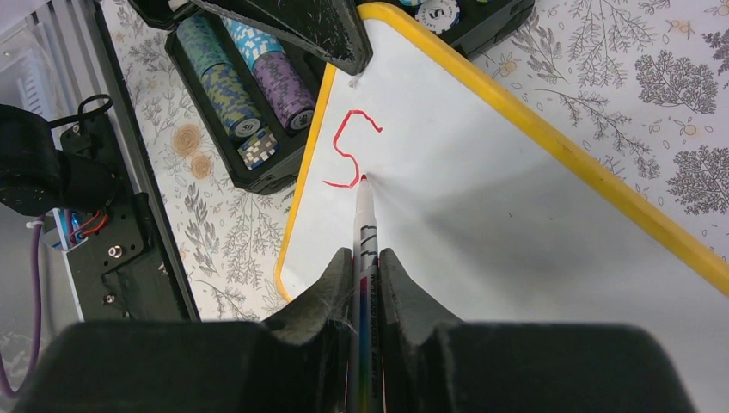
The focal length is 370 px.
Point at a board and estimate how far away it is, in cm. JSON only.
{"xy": [523, 234], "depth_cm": 14.6}
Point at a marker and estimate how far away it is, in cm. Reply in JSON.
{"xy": [365, 357], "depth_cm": 10.2}
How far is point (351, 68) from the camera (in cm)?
15.9
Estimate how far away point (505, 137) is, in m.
0.13
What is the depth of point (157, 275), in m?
0.42
